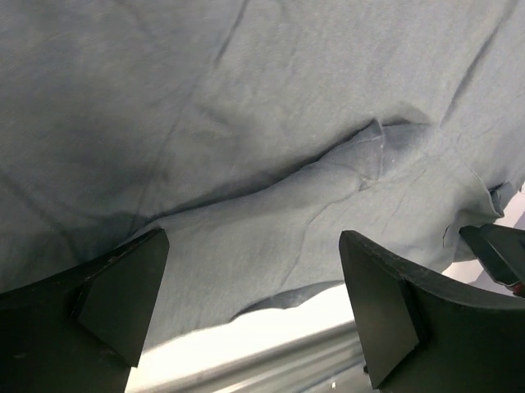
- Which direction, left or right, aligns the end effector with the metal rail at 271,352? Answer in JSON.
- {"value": "right"}
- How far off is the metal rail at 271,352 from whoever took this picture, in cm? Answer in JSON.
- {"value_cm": 28.2}
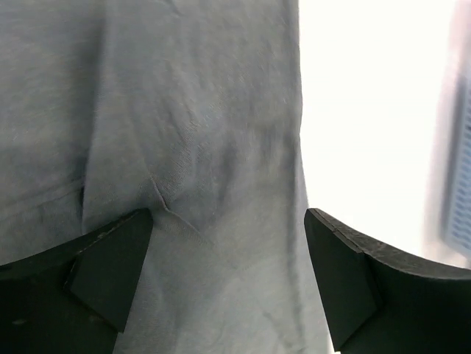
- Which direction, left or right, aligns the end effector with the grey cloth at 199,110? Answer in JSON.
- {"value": "left"}
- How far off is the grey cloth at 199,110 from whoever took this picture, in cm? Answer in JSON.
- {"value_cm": 15.1}
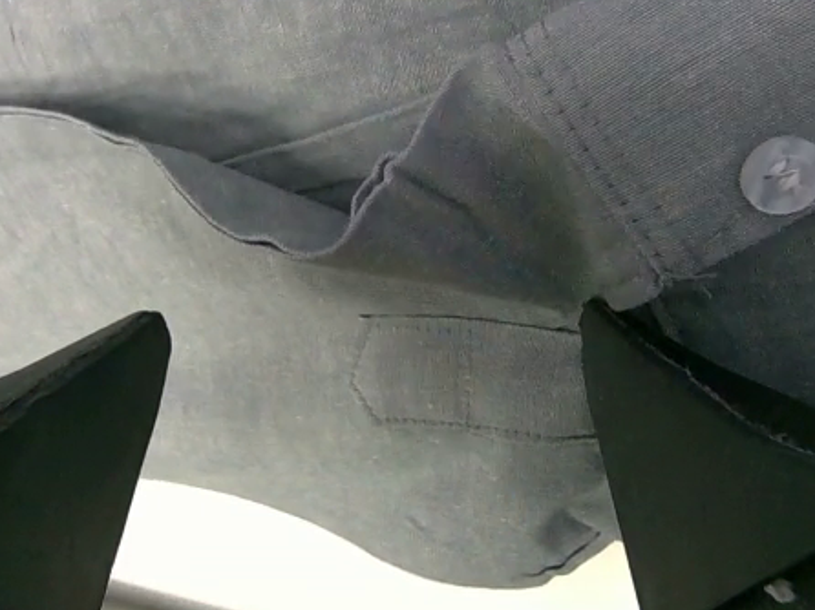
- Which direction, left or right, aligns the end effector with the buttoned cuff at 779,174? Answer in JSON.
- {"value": "right"}
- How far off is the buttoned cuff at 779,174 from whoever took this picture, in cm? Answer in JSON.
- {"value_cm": 10.5}
